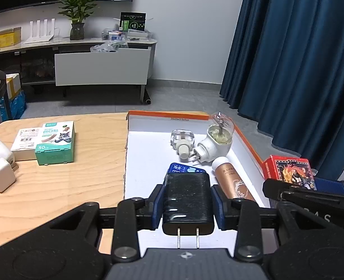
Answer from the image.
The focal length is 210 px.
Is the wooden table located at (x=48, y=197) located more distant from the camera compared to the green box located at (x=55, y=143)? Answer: No.
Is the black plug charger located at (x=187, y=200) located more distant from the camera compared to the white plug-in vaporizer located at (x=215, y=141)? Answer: No.
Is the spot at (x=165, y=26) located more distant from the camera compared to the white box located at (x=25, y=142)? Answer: Yes.
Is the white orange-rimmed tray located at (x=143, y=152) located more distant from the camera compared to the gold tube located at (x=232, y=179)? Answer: Yes.
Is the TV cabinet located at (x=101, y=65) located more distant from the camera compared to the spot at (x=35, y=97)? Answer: No.
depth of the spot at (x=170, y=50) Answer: About 67.1 inches.
